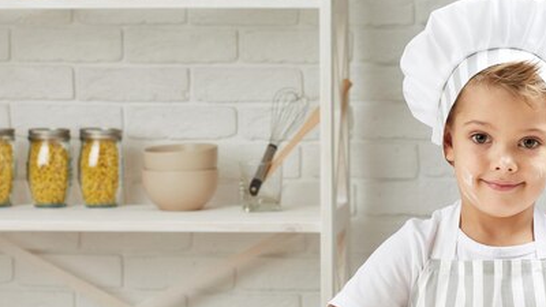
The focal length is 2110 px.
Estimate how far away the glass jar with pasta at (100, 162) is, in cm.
364.7
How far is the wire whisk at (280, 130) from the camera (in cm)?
376.5
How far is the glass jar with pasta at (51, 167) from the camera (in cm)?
365.0
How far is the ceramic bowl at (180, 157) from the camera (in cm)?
362.6
